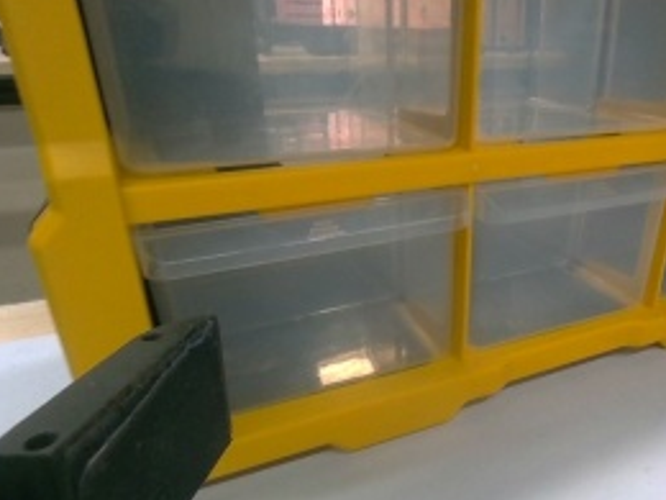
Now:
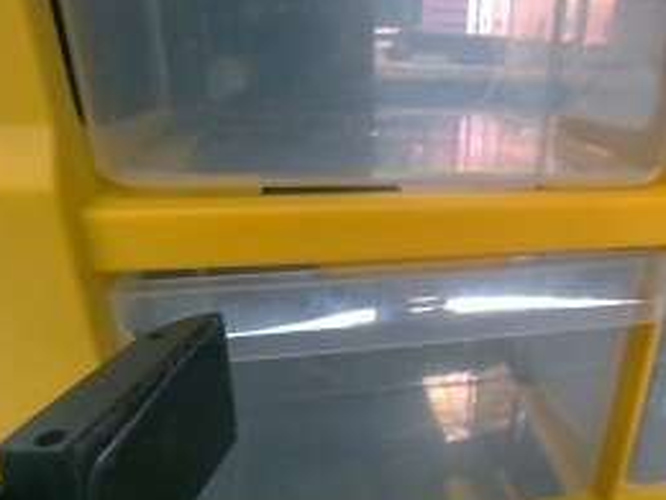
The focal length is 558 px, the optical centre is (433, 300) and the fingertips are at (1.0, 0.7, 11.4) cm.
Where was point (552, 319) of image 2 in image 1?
[403, 231]
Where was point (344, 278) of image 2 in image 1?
[274, 218]
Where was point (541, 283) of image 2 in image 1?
[393, 211]
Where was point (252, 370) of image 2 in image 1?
[225, 277]
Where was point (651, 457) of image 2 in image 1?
[482, 326]
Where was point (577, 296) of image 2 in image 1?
[416, 217]
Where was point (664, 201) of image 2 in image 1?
[458, 157]
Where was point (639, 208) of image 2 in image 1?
[444, 163]
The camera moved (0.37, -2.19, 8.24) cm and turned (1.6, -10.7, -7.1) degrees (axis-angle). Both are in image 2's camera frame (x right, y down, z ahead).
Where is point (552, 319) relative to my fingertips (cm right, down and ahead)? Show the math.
Match in image 1: (403, 231)
Lens distortion: small
Corrected for the turn = (403, 231) rotated by (-1.6, 10.7, 7.1) degrees = (515, 250)
Shift in y = 250 − 319 = -69 px
Pixels from centre = 250 − 300 = -50 px
Depth = (focal length × move down − pixels from centre × move ahead) ÷ shift = (558 × (-2.19) − (-50) × 8.24) ÷ (-69) = (-1222.02 − (-412)) ÷ (-69) = -810.02 ÷ (-69) = 11.7 cm
Right of the camera = (x − centre x) × depth ÷ focal length = (552 − 433) × 11.7 ÷ 558 = 2.5 cm
Down from the camera = (y − centre y) × depth ÷ focal length = (319 − 300) × 11.7 ÷ 558 = 0.4 cm
Offset = (right, down, depth) − fingertips = (2.5, 0.4, 11.7) − (1.0, 0.7, 11.4) = (1.5, -0.3, 0.3) cm
Between the fingers? yes
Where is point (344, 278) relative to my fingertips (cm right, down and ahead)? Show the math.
Match in image 1: (274, 218)
Lens distortion: small
Corrected for the turn = (274, 218) rotated by (-1.6, 10.7, 7.1) degrees = (392, 224)
Shift in y = 224 − 278 = -54 px
Pixels from centre = 224 − 300 = -76 px
Depth = (focal length × move down − pixels from centre × move ahead) ÷ shift = (558 × (-2.19) − (-76) × 8.24) ÷ (-54) = (-1222.02 − (-626.24)) ÷ (-54) = -595.78 ÷ (-54) = 11.0 cm
Right of the camera = (x − centre x) × depth ÷ focal length = (344 − 433) × 11.0 ÷ 558 = -1.8 cm
Down from the camera = (y − centre y) × depth ÷ focal length = (278 − 300) × 11.0 ÷ 558 = -0.4 cm
Offset = (right, down, depth) − fingertips = (-1.8, -0.4, 11.0) − (1.0, 0.7, 11.4) = (-2.8, -1.1, -0.4) cm
Between the fingers? maybe
